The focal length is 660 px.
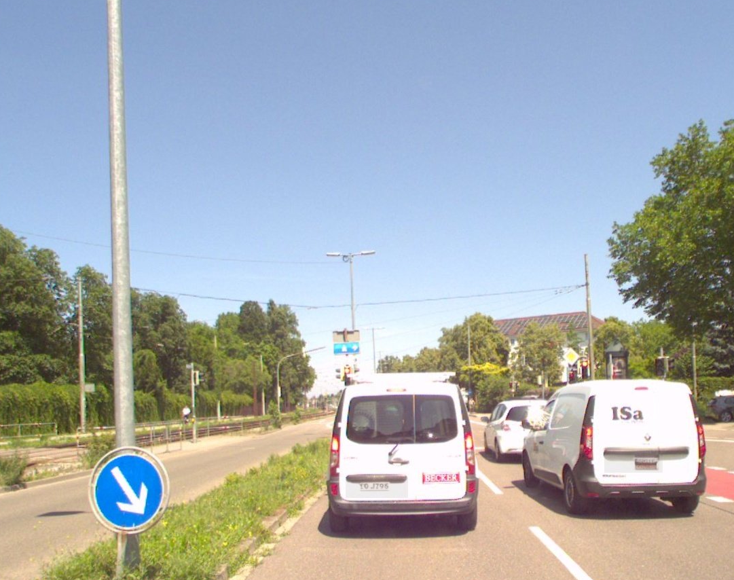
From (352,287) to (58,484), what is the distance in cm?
1941

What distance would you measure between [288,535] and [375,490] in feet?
3.71

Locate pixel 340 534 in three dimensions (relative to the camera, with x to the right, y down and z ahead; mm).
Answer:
(-294, 2774, 7238)

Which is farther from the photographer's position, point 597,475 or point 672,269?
point 672,269

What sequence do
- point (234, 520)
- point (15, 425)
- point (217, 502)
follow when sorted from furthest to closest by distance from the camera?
point (15, 425), point (217, 502), point (234, 520)

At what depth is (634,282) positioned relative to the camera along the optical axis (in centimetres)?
4314

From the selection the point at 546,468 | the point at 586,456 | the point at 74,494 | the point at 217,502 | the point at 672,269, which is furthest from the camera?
the point at 672,269

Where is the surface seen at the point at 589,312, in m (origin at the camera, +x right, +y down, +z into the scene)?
(14.82, 1.52, 42.95)

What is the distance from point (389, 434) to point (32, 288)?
1670 inches

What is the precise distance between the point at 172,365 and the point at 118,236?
6993 cm

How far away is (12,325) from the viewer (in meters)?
48.9

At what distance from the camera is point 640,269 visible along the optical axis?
141ft

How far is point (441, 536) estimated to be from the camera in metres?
7.08

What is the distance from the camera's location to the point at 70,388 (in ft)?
147

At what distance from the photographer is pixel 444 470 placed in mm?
7118

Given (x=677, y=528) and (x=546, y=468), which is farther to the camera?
(x=546, y=468)

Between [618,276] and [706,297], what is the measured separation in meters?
5.63

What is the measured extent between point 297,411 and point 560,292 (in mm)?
28030

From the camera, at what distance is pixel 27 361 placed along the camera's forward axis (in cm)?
4465

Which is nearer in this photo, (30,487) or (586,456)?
(586,456)

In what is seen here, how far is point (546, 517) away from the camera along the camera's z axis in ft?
26.2

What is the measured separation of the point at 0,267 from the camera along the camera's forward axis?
4636 cm

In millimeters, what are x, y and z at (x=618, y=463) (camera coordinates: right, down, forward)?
(3211, 2169, 7951)
